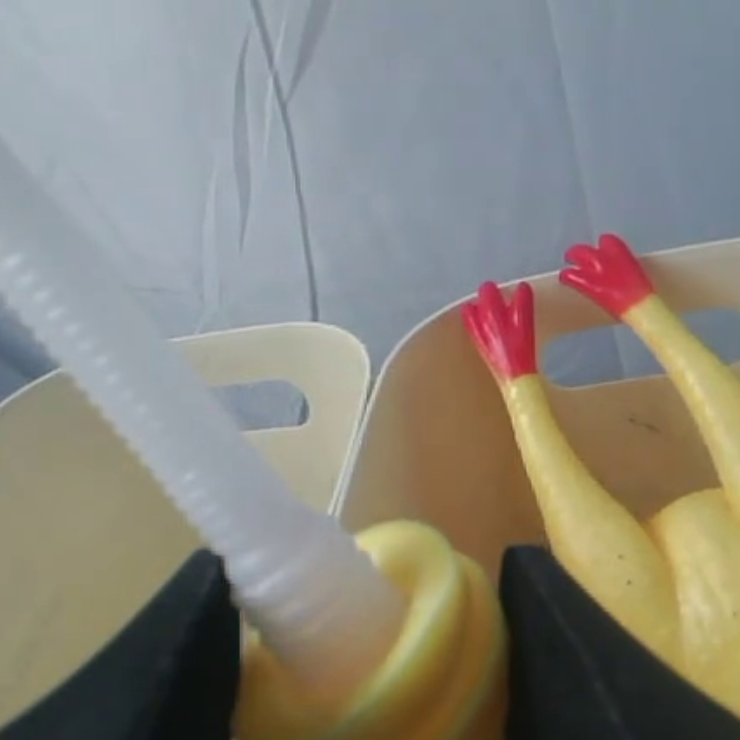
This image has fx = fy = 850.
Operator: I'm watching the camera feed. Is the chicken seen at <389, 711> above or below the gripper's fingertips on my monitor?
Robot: below
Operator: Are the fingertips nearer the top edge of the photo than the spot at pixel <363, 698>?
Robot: yes
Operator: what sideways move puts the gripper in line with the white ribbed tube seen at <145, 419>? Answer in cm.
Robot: 2.6 cm to the left
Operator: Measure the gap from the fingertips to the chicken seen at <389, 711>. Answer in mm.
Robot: 26 mm
